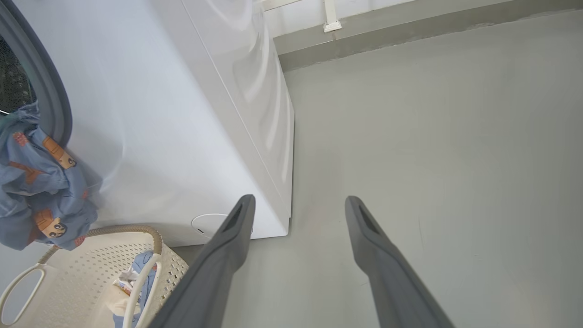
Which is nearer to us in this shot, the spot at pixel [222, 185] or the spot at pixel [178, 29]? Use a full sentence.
Of the spot at pixel [222, 185] and the spot at pixel [178, 29], the camera is closer to the spot at pixel [178, 29].
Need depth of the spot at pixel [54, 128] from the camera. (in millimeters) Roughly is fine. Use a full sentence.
From where the picture was taken, the spot at pixel [54, 128] is about 255 mm away.
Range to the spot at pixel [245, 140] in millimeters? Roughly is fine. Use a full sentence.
The camera depth at the spot at pixel [245, 140] is 288 mm.
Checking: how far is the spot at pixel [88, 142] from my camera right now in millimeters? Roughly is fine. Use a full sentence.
The spot at pixel [88, 142] is at a depth of 273 mm.
